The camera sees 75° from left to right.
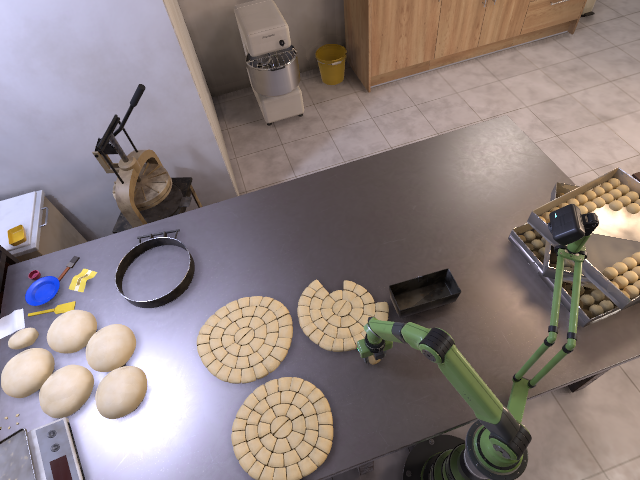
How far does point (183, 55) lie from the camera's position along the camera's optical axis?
6.770 feet

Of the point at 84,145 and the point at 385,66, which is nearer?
the point at 84,145

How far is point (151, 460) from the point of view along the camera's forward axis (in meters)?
1.36

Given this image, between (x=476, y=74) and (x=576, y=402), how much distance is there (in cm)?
285.7

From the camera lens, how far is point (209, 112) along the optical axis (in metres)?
2.67

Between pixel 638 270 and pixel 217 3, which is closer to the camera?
pixel 638 270

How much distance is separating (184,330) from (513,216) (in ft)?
4.70

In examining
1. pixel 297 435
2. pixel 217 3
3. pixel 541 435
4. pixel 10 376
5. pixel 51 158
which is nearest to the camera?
pixel 297 435

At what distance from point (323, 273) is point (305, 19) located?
112.94 inches

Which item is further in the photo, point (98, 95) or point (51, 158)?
point (51, 158)

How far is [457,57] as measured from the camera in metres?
3.87

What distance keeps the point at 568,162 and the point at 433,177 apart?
1714mm

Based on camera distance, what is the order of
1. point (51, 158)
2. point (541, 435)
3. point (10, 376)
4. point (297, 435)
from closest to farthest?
point (297, 435), point (10, 376), point (541, 435), point (51, 158)

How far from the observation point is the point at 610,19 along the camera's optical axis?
4090mm

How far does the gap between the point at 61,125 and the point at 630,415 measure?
10.489 ft

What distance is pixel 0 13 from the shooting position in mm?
1708

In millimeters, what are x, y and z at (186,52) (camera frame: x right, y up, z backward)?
(-730, 1025, -2286)

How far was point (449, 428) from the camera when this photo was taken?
4.360ft

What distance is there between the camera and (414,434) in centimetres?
132.8

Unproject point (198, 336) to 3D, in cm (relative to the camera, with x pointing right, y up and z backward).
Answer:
(-45.9, -36.5, -158.2)

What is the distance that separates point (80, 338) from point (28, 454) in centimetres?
41.0

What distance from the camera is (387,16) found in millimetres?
3277

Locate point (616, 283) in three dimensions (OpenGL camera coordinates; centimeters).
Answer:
(98.7, -14.5, -139.2)
